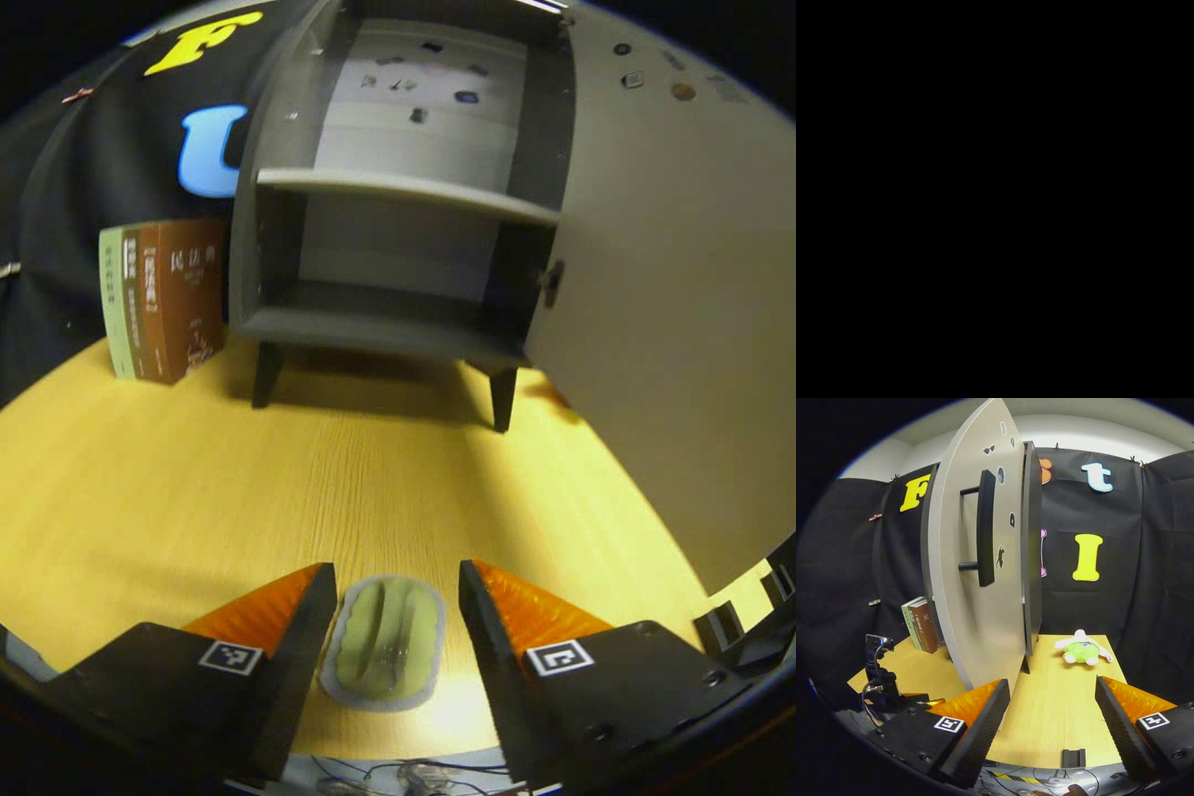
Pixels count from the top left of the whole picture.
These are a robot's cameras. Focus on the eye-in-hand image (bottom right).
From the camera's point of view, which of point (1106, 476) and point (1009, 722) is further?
point (1106, 476)

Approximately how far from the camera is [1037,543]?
0.604 meters

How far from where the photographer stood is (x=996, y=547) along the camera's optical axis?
280 millimetres

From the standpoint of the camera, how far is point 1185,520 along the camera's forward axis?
1.262 feet

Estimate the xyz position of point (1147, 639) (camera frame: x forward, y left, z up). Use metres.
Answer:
(0.721, -0.864, -0.290)

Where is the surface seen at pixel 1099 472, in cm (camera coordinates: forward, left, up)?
(68.9, -54.7, 90.3)

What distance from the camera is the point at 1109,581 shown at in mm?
884

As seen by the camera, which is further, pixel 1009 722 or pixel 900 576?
pixel 900 576

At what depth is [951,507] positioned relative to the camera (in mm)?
151

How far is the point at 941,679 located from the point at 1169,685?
1.135 m

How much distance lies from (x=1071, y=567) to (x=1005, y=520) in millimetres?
726

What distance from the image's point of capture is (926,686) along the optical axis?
0.571 metres

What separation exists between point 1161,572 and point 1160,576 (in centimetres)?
2.6

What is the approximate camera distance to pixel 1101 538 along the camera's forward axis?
82.4 cm

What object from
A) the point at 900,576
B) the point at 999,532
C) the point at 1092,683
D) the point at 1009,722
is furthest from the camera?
the point at 900,576

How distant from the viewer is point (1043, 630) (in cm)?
105.8

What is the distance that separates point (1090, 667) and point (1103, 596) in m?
0.553

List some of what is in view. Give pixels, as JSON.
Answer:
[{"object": "handle", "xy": [985, 528]}]
